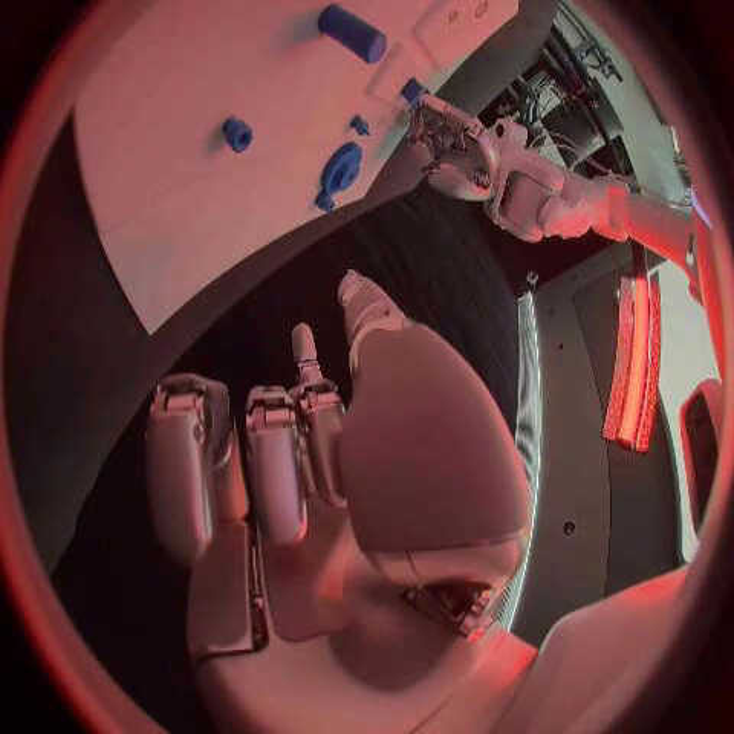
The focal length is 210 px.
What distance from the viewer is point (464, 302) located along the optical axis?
1.382 metres

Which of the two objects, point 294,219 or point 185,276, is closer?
point 185,276

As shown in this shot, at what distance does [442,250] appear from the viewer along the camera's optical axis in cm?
136.5

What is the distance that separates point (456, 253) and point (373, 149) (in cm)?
155.3

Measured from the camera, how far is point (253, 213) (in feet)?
0.531

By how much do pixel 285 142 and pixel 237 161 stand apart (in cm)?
4.4

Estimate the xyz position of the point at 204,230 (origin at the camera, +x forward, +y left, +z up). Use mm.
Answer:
(122, 126, 87)

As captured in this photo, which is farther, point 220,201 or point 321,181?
point 321,181

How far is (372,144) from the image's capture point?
0.736 ft

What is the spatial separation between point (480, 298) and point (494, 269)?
806 millimetres

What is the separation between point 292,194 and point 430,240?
134.4 centimetres

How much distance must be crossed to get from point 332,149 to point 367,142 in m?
0.071

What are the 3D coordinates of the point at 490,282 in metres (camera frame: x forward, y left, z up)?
(1.815, -1.309, 0.693)

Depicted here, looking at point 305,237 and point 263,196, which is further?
point 305,237

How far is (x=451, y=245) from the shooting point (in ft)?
4.859

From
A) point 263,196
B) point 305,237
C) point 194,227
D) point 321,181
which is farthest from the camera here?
point 305,237

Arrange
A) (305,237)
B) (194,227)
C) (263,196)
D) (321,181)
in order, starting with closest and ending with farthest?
(194,227) < (263,196) < (321,181) < (305,237)

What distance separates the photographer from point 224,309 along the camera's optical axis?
0.843ft

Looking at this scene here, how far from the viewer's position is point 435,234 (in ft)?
4.436

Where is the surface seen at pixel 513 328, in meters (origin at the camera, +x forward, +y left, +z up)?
(1.955, -1.703, 0.348)

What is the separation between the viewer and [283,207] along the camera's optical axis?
7.71 inches

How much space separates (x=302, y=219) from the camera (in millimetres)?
251
